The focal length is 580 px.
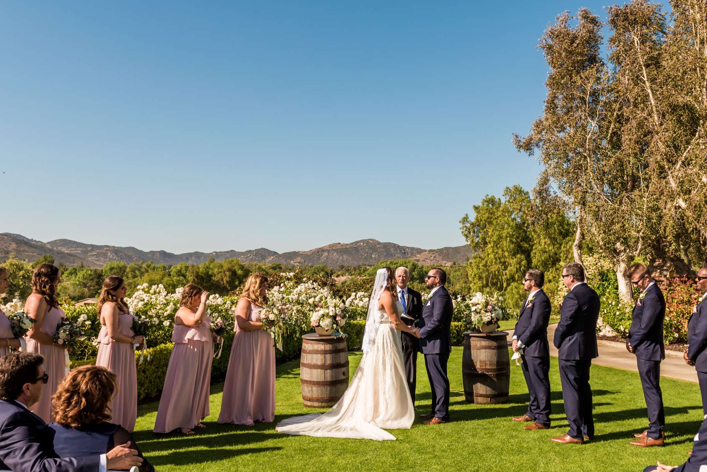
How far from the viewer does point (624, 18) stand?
19069mm

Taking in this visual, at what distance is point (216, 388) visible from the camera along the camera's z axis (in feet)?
37.8

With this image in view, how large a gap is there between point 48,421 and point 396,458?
4.09 metres

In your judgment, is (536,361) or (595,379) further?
(595,379)

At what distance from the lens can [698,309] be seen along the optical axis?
6277 millimetres

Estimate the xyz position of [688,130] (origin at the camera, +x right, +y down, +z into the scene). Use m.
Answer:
(9.42, -2.95, 15.40)

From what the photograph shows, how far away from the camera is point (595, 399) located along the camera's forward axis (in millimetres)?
9422

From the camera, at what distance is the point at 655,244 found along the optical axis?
1971 cm

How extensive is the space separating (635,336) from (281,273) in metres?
19.1

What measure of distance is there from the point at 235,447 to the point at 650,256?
683 inches

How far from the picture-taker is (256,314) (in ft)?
27.0

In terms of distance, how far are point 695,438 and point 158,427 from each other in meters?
6.51

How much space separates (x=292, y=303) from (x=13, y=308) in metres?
4.41

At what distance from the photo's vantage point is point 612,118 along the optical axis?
19.6 m

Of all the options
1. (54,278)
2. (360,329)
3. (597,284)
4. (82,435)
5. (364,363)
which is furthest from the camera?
(597,284)

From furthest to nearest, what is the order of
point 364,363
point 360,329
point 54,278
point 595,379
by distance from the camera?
1. point 360,329
2. point 595,379
3. point 364,363
4. point 54,278

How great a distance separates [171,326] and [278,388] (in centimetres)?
265

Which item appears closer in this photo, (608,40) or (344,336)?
(344,336)

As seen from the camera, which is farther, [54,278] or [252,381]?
[252,381]

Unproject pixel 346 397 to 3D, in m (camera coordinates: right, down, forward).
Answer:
(-0.08, 2.23, 8.15)

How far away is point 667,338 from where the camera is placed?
16.4 meters

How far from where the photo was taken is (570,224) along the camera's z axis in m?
33.4

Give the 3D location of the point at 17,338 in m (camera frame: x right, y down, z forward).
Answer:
(-3.41, 1.04, 6.34)
